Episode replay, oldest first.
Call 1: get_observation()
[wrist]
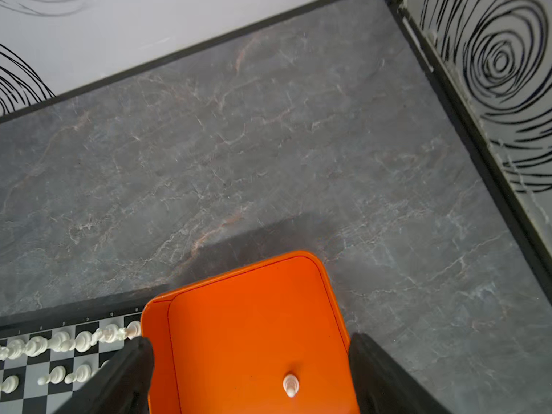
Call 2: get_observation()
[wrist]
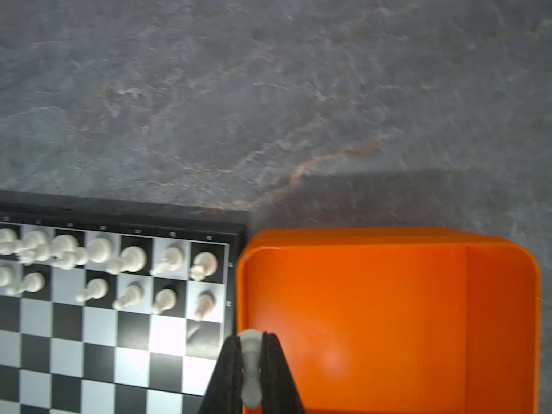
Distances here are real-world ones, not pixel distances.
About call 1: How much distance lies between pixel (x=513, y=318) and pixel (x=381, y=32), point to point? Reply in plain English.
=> Roughly 355 mm in a straight line.
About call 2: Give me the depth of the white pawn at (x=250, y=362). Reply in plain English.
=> 84 mm, roughly.
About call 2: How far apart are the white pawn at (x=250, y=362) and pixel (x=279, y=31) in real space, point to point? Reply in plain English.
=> They're about 229 mm apart.
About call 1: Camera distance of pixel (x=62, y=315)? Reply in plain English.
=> Roughly 283 mm from the viewpoint.
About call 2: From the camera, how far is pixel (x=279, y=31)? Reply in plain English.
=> Roughly 210 mm.
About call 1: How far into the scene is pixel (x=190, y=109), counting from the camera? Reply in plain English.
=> Somewhere near 353 mm.
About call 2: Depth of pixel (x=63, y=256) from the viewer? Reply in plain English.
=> It's roughly 191 mm from the lens.
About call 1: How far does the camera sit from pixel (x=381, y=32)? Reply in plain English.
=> Close to 363 mm.
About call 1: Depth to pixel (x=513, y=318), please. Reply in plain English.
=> Close to 259 mm.
